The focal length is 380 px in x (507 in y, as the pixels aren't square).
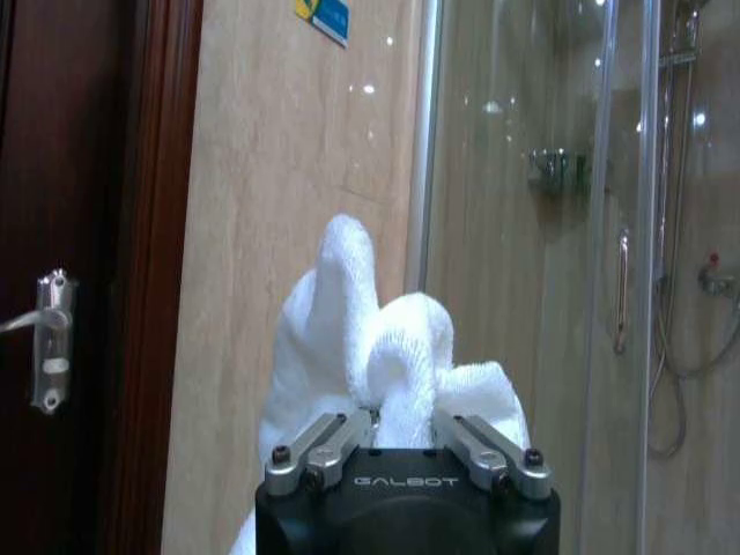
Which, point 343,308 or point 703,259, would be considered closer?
point 343,308

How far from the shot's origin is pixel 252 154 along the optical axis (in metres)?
0.605

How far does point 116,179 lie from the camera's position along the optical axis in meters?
0.519

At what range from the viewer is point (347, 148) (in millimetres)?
744

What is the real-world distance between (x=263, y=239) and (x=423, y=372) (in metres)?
0.502

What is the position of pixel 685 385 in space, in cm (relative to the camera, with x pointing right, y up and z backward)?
(95.6, -24.7, -115.8)

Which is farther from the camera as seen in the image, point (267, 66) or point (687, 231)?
point (687, 231)

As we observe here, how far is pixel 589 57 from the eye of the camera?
2.209ft

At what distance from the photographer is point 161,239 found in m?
0.498

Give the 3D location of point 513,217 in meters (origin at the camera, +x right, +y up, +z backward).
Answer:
(0.274, 0.092, -0.744)

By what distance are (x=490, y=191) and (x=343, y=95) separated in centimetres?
33.2

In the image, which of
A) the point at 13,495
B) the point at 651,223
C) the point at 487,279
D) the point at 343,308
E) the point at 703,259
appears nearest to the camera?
the point at 343,308

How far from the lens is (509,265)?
2.439 feet

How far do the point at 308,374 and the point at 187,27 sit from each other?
47.8 centimetres

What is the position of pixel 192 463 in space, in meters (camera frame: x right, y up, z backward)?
(-0.272, -0.205, -0.555)

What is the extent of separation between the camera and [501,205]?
30.11 inches

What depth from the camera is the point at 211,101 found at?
0.558 m

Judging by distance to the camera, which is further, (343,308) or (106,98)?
(106,98)

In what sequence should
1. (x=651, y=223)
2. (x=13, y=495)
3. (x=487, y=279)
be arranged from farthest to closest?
(x=487, y=279) > (x=651, y=223) > (x=13, y=495)

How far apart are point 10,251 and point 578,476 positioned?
0.862 metres

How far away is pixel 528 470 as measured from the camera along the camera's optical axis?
0.117 meters

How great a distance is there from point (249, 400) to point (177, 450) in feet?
0.375

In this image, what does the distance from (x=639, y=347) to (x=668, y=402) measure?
78.1 cm
